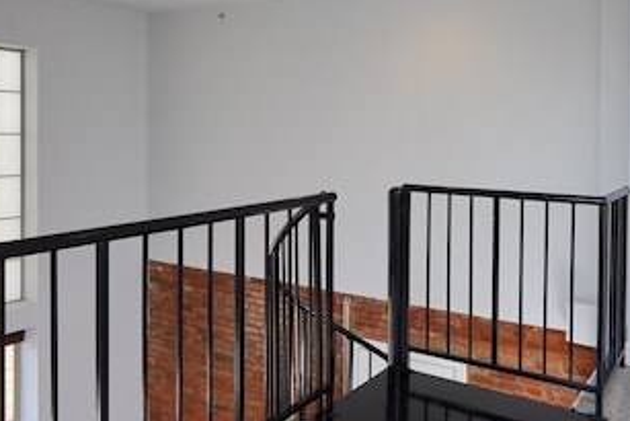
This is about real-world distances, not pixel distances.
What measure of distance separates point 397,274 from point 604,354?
95cm

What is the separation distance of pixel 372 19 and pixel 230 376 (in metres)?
3.57

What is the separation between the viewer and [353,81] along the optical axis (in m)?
4.88

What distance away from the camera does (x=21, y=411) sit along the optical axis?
18.2 ft

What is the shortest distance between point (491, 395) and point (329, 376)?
29.6 inches

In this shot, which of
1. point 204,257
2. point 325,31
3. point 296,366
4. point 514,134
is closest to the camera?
point 296,366

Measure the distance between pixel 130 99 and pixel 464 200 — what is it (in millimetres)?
3480

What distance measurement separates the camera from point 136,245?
6046 mm

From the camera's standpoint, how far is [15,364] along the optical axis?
5.53m

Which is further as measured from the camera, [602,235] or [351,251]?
[351,251]

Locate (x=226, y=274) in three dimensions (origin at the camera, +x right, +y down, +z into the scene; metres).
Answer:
(-0.79, 0.56, 5.95)

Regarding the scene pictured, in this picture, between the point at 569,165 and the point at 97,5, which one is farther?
the point at 97,5

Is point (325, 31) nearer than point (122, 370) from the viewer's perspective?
Yes

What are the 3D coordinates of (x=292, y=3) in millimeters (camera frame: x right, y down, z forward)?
(-183, -1787, 5167)

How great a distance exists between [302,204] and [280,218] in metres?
3.22

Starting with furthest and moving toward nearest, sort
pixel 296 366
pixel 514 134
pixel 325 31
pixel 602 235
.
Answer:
pixel 325 31 > pixel 514 134 > pixel 296 366 > pixel 602 235

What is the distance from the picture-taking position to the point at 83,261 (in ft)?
18.6

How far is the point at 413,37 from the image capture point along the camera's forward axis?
452 centimetres

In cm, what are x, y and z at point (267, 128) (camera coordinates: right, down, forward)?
(-40, -75, 550)

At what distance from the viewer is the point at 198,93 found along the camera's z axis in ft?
19.3

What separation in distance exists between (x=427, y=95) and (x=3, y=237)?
3.69 metres

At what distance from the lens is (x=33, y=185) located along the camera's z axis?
537cm

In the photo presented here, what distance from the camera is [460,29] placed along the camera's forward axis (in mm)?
4300
